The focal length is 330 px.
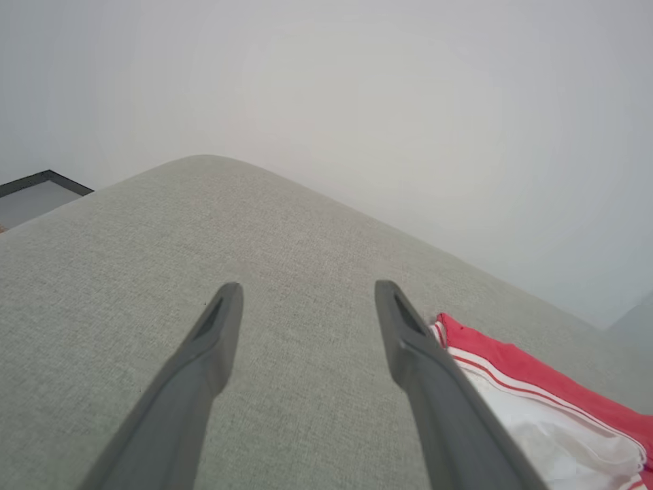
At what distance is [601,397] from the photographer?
0.969 feet

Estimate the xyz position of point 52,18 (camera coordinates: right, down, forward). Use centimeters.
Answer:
(-54.7, -45.3, 60.5)

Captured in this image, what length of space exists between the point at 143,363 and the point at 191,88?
1.973ft

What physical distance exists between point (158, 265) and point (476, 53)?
1.832 feet

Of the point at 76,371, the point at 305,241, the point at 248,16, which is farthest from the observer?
the point at 248,16

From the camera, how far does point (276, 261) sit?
0.310 m

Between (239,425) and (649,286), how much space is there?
0.867m

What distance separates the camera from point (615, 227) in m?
0.634

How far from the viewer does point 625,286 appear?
697 mm

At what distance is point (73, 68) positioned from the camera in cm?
65.8

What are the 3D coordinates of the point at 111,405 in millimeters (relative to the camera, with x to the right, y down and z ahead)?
(-118, 88, 179)

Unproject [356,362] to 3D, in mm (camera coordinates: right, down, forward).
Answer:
(23, 88, 253)

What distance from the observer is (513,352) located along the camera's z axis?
305mm

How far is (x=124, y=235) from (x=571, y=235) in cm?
75.5

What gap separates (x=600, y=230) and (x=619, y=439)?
512 millimetres

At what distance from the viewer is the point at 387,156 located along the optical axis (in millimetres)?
638

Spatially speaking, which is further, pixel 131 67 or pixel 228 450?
pixel 131 67

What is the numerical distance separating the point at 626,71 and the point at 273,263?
1.999ft

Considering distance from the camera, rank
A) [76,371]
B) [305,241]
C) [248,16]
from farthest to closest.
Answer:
[248,16]
[305,241]
[76,371]

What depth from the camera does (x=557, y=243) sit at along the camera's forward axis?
674 millimetres

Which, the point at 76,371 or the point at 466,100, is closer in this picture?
the point at 76,371

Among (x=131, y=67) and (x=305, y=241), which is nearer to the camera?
(x=305, y=241)

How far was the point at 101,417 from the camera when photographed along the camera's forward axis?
0.172 meters
